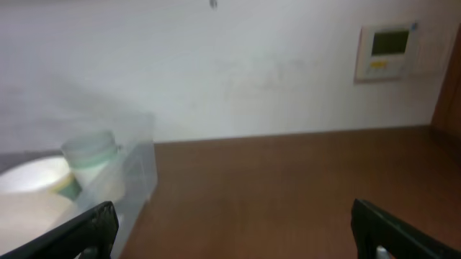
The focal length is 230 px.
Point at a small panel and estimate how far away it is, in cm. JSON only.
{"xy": [387, 49], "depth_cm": 56.0}
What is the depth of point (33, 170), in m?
0.409
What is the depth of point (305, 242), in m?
0.309
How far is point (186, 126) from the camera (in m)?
0.635
